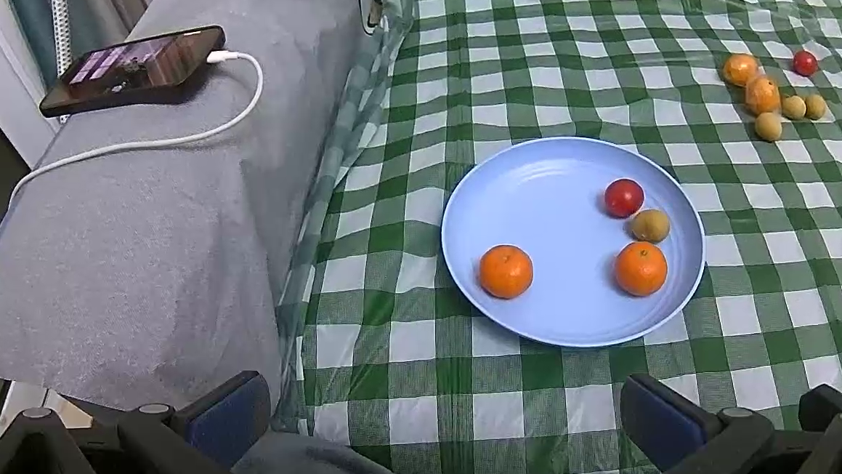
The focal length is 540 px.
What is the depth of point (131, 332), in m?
0.24
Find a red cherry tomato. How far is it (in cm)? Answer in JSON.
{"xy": [624, 198], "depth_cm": 40.3}
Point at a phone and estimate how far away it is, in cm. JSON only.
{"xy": [134, 70], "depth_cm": 33.0}
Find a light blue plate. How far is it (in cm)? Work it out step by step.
Location: (537, 190)
Endpoints: (441, 242), (705, 242)
Span in pixels = 705 − 441 = 264 px
Real span ≈ 19.6 cm
Depth = focal length × real span / span in pixels = 540 × 19.6 / 264 = 40.1 cm
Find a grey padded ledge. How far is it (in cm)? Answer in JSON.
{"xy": [173, 212], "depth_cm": 28.5}
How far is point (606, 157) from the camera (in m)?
0.44
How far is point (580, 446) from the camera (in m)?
0.32
